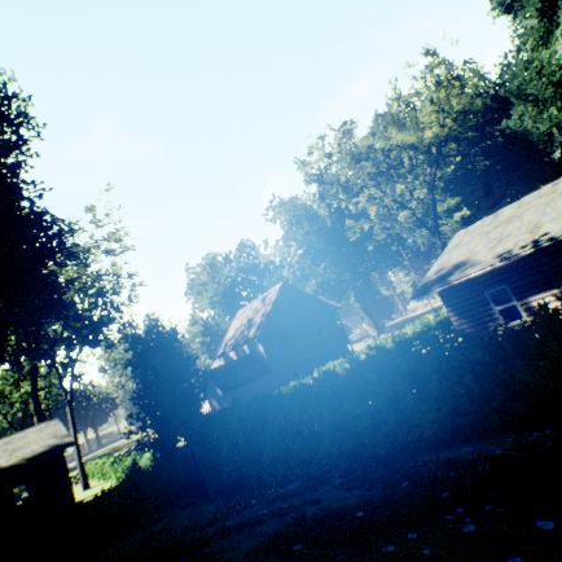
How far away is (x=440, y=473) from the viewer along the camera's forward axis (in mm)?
5285

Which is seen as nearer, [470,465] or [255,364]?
[470,465]

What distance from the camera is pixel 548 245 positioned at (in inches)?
622

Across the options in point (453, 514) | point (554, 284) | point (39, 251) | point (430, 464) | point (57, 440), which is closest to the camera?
point (453, 514)

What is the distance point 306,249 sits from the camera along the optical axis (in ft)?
251

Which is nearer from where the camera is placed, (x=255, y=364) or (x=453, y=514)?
(x=453, y=514)

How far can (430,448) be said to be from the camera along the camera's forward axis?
396 inches

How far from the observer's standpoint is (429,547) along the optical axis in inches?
114

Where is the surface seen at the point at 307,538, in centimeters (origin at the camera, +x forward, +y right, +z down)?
(397, 22, 225)

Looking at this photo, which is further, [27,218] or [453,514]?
[27,218]

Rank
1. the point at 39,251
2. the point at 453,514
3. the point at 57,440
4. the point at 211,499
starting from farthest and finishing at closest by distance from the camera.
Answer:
1. the point at 57,440
2. the point at 39,251
3. the point at 211,499
4. the point at 453,514

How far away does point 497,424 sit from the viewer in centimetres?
859

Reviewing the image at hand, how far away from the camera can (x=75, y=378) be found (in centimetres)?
4417

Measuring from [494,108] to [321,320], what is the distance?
133 feet

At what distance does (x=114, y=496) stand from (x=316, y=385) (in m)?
12.3

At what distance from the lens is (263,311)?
4459 centimetres

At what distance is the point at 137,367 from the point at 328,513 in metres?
17.2

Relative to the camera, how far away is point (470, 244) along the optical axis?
66.5 ft

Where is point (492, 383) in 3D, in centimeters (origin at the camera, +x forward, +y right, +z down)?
(850, 407, 193)

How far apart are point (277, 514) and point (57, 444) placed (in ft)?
86.5

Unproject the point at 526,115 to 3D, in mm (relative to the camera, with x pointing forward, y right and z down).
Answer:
(54604, 32586, -22217)

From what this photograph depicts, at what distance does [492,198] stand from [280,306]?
163ft

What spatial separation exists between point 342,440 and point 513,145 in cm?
6069
